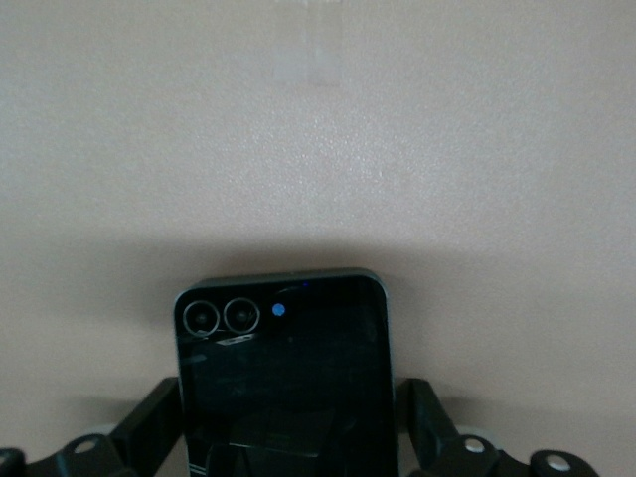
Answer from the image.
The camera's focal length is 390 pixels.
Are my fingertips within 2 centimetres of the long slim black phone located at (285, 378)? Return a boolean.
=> False
